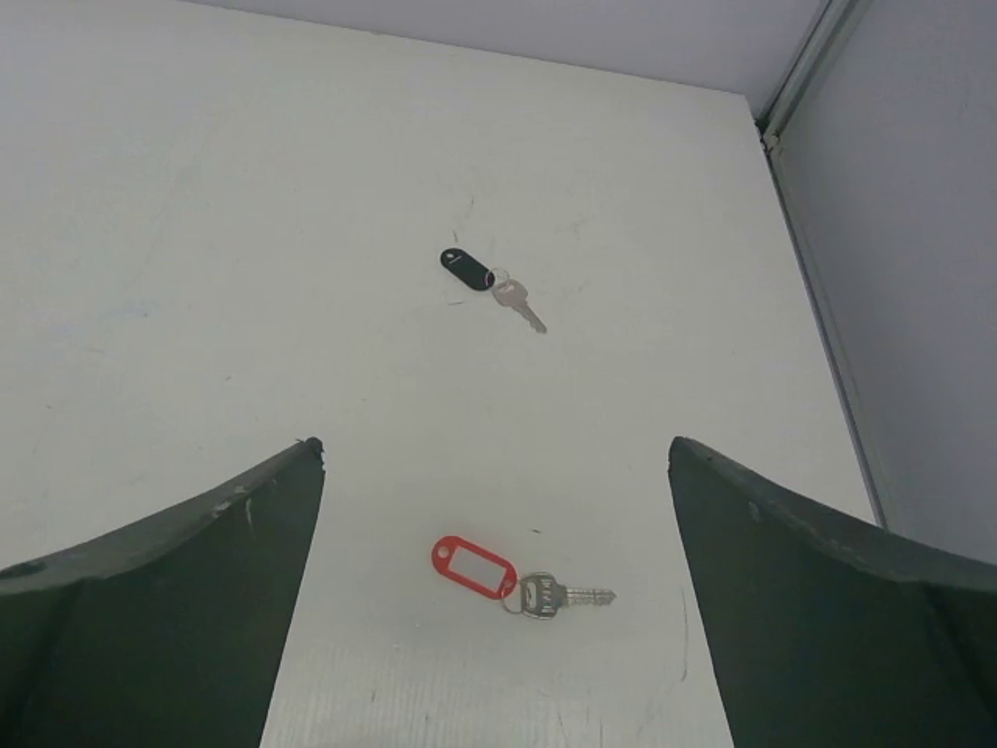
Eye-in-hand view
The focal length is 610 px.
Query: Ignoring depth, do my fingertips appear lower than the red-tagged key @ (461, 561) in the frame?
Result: no
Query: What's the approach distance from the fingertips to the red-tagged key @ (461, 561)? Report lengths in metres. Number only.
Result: 0.053
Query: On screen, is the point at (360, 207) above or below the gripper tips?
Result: above
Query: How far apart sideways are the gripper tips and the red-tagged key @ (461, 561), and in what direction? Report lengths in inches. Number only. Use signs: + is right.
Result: -0.8
